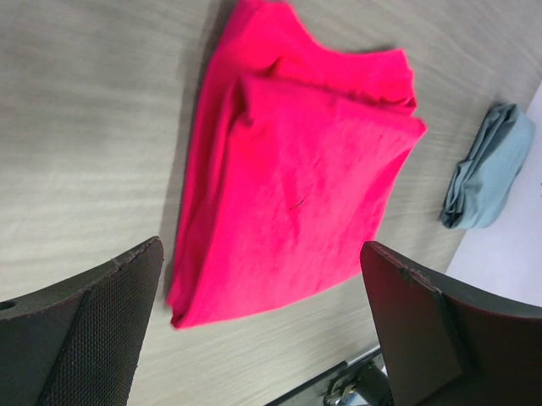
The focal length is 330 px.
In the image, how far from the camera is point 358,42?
0.913 feet

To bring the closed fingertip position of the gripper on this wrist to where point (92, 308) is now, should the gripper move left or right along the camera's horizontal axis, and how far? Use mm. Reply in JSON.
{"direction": "left", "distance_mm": 44}

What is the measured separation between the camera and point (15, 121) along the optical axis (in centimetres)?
15.8

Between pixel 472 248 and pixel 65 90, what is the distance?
828mm

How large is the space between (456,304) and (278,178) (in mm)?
162

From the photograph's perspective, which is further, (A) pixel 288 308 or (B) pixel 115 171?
(A) pixel 288 308

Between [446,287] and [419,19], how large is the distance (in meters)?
0.318

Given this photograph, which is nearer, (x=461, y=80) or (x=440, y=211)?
(x=461, y=80)

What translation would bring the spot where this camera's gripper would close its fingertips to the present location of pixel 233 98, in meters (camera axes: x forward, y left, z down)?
(0.042, 0.019, -0.080)

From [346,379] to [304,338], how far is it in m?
0.227

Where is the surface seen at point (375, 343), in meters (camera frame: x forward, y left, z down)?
(0.648, -0.204, 0.273)

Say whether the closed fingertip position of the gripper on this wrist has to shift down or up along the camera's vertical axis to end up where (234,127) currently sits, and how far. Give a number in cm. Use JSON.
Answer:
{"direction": "up", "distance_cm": 6.4}

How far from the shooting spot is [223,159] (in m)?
0.206

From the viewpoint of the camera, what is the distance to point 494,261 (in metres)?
0.726

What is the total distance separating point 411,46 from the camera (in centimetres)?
32.4

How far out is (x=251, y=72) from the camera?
208 millimetres

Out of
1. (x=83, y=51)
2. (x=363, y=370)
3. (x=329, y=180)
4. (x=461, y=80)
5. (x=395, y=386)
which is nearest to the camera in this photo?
(x=395, y=386)

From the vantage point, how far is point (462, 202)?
1.813 ft

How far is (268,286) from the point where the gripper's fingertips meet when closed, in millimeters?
139

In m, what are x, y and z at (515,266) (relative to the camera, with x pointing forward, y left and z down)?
(0.701, -0.520, 0.132)

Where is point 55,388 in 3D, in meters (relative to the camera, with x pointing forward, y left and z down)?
(0.072, 0.048, 0.041)

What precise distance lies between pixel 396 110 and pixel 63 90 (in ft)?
0.872

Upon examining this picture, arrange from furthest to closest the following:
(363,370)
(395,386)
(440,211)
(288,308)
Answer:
1. (363,370)
2. (440,211)
3. (288,308)
4. (395,386)

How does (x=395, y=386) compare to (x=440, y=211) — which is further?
(x=440, y=211)

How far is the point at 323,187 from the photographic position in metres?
0.268

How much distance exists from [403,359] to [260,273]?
0.551ft

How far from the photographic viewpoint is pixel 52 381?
0.234ft
